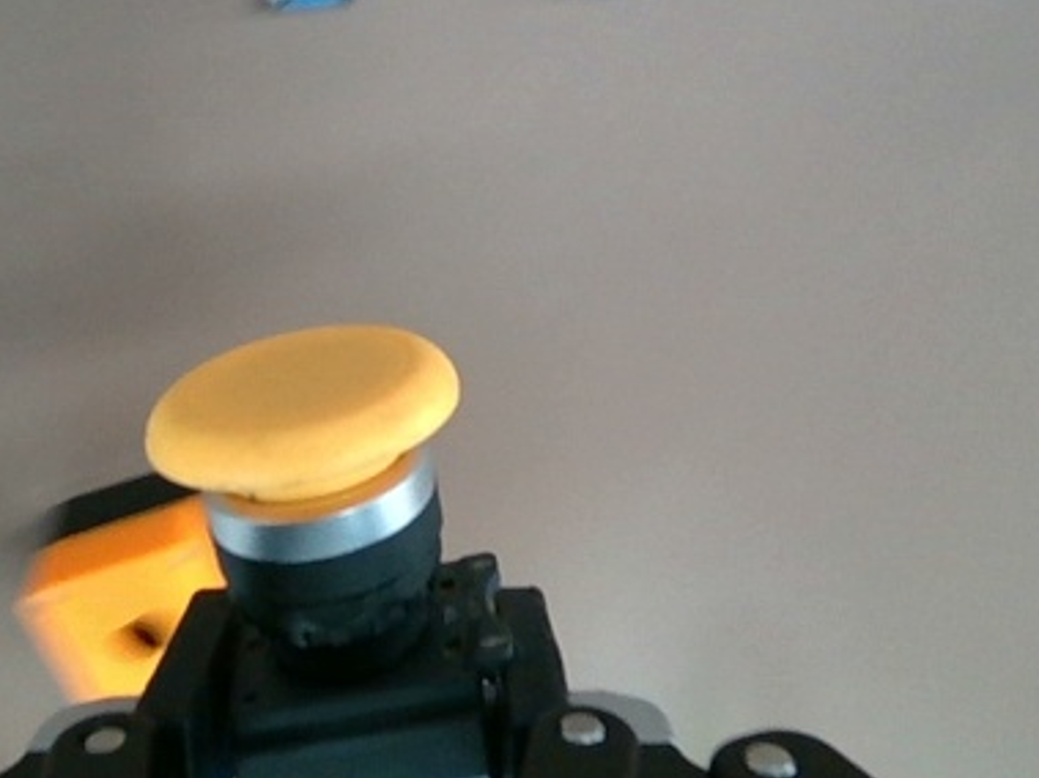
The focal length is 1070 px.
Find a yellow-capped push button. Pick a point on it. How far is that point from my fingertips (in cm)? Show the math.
Where the fingertips would meet: pixel (367, 642), depth ≈ 16.4 cm
Yellow-capped push button: pixel (305, 415), depth ≈ 13.6 cm
Ahead = object depth - fingertip depth = 13.6 - 16.4 = -2.8 cm
Right of the fingertips ≈ -0.6 cm
Down from the fingertips ≈ -3.9 cm
Total distance = √(ahead² + right² + down²) = √((-2.8)² + (-0.6)² + (-3.9)²) = 4.8 cm
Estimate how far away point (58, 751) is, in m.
0.114
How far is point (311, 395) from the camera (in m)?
0.140
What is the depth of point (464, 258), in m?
0.468
